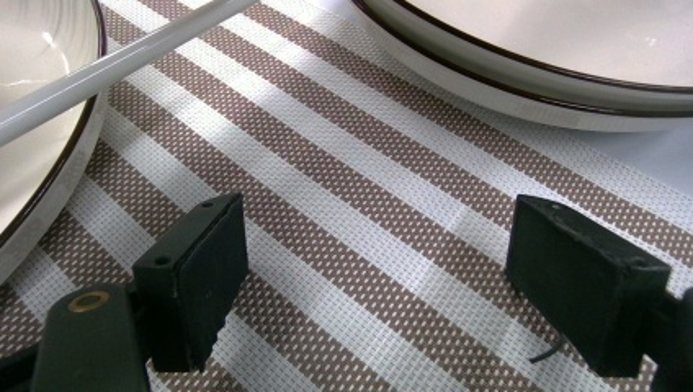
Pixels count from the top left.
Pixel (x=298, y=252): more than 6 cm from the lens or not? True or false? true
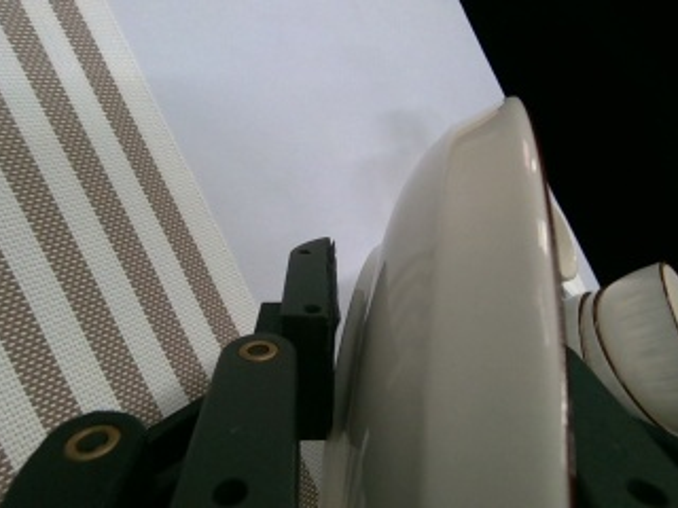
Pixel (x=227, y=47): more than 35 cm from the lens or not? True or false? false
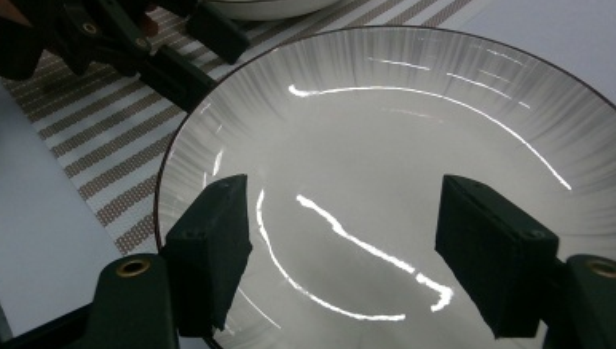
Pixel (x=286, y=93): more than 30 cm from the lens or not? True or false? false
